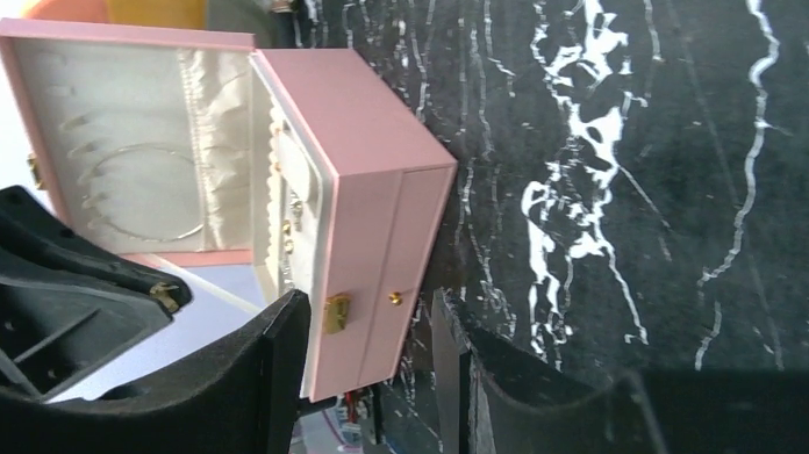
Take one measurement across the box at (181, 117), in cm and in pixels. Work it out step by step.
Physical size ≈ 32.2 cm
Opposite edges: (47, 21), (418, 287)
Size in pixels = √((418 - 47)² + (287 - 21)²) = 457 px
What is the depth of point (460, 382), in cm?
8.9
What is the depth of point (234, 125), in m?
0.426
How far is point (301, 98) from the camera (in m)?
0.330
